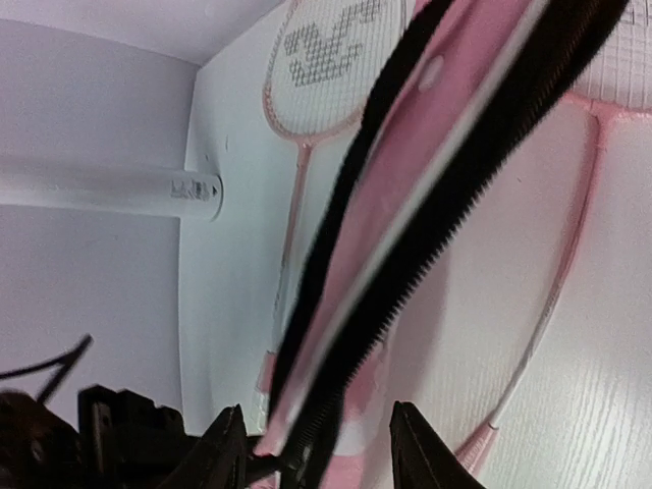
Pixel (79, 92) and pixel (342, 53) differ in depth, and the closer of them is pixel (342, 53).
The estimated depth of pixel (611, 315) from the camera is 153 millimeters.
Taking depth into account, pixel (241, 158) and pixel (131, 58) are 332 millimeters apart.
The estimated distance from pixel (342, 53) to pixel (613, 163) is 263 millimeters.
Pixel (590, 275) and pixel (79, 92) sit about 681 millimeters from each other.
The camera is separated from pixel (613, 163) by 154 millimeters.
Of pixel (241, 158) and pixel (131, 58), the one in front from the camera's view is pixel (241, 158).
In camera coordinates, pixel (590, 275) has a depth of 164 millimeters.
